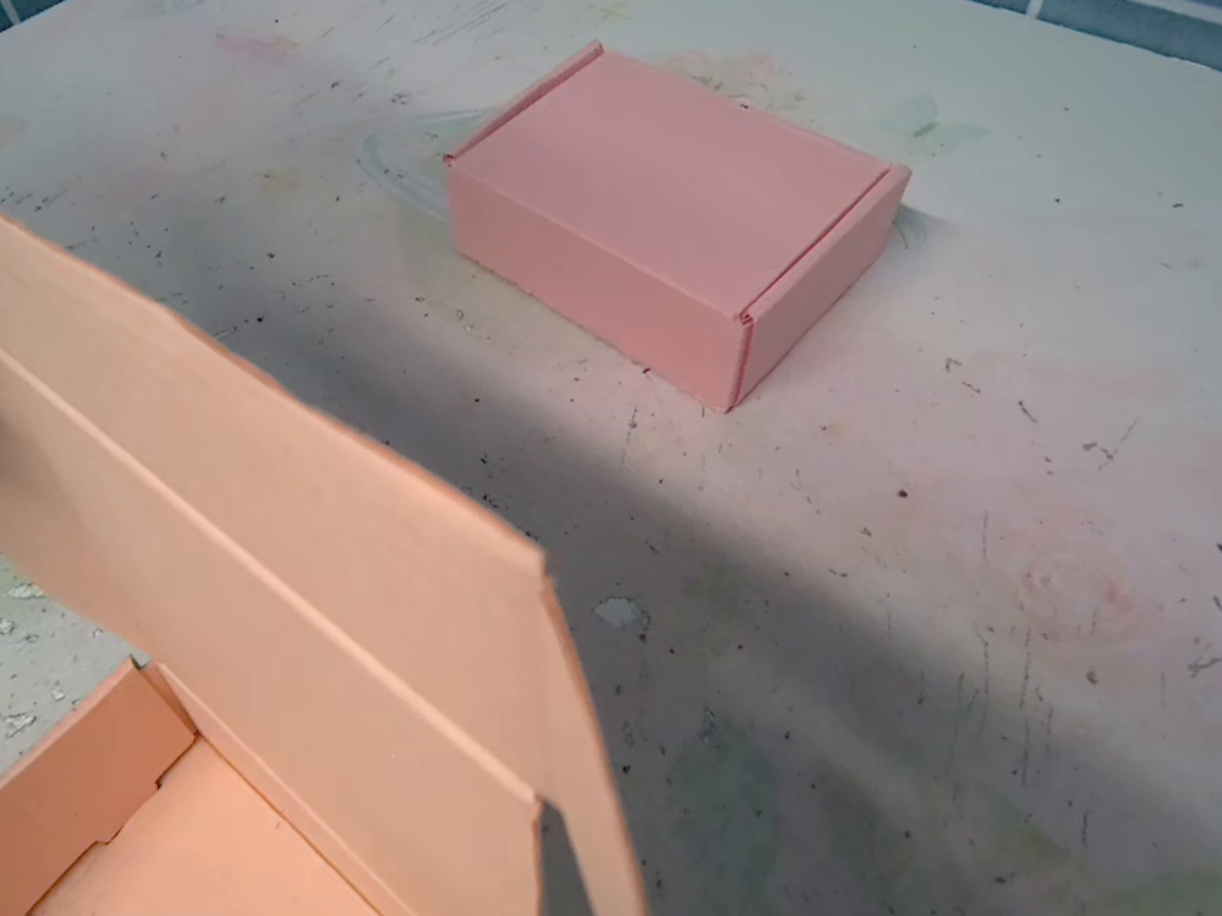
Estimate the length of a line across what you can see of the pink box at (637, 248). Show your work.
Physical size ~ 11.1 cm
Endpoints: (588, 330), (730, 99)
Size in the image = sqrt((730 - 588)**2 + (330 - 99)**2) = 271 px
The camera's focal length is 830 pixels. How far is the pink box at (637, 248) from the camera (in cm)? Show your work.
Depth = focal length * physical size / size in the image = 830 * 11.1 / 271 = 34.0 cm
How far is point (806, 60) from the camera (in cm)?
44.2
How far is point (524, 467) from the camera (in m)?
0.306
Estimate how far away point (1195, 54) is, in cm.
43.5
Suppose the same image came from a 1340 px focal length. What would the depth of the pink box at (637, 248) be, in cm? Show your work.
Depth = focal length * physical size / size in the image = 1340 * 11.1 / 271 = 54.9 cm
